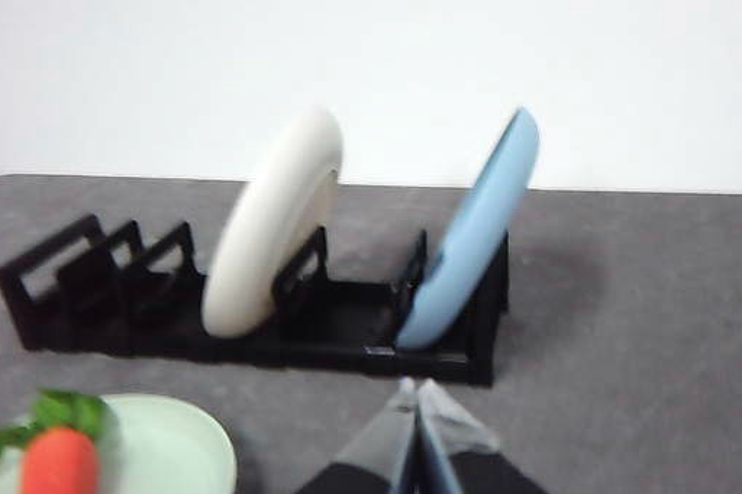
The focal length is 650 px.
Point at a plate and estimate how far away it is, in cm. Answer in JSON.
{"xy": [289, 194], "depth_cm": 42.5}
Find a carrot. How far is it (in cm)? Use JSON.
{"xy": [57, 441], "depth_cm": 39.0}
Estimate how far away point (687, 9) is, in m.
0.68
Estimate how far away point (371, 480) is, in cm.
9.1
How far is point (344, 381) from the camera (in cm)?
49.0
